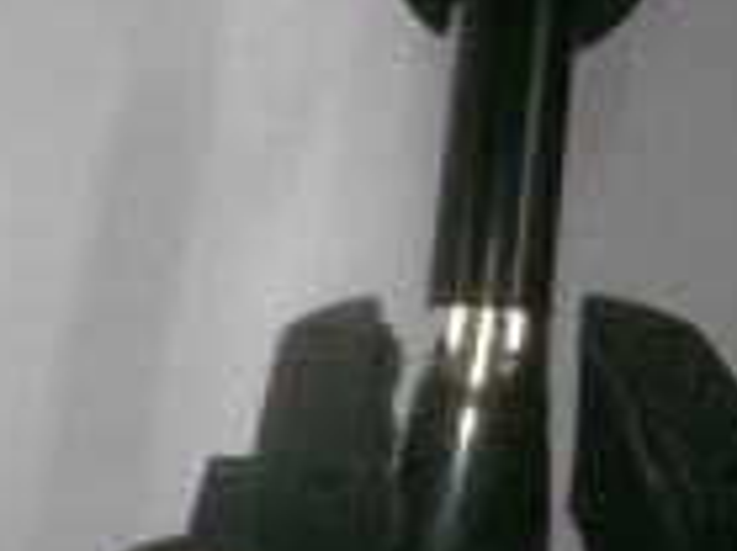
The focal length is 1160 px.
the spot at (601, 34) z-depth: 0.131 metres
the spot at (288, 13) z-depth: 0.185 metres
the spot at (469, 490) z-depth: 0.089 metres
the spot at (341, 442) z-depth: 0.081 metres
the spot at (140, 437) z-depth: 0.160 metres
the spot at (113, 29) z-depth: 0.179 metres
